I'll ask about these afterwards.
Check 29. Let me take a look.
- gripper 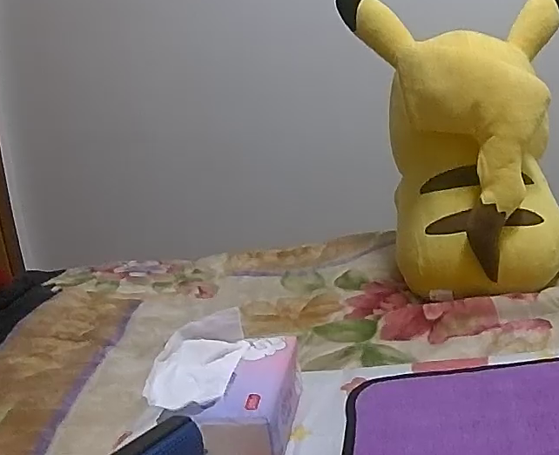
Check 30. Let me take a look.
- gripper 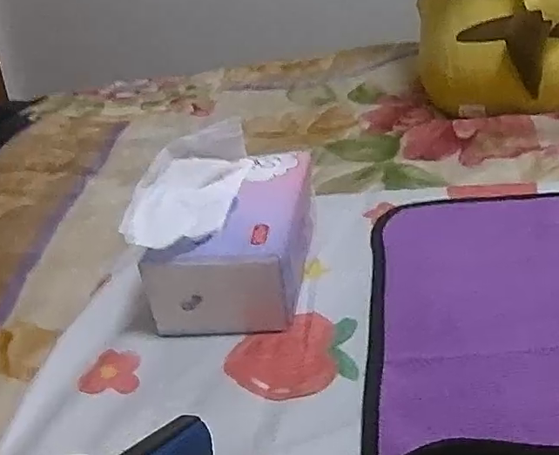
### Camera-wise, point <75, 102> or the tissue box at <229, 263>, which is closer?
The tissue box at <229, 263>.

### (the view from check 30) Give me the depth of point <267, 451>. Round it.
About 12 inches.

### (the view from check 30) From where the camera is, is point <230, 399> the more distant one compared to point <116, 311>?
No.

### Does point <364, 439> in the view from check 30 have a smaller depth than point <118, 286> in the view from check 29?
Yes.

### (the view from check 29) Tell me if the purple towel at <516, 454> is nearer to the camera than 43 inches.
Yes.

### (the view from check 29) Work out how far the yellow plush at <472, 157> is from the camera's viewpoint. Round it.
About 32 inches.

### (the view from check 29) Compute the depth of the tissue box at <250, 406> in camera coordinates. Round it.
About 19 inches.

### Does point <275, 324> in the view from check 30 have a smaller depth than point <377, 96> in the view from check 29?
Yes.

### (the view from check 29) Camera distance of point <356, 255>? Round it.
About 42 inches.

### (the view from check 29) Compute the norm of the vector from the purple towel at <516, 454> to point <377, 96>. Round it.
About 57 inches.

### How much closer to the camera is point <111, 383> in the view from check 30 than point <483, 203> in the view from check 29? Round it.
15 inches.

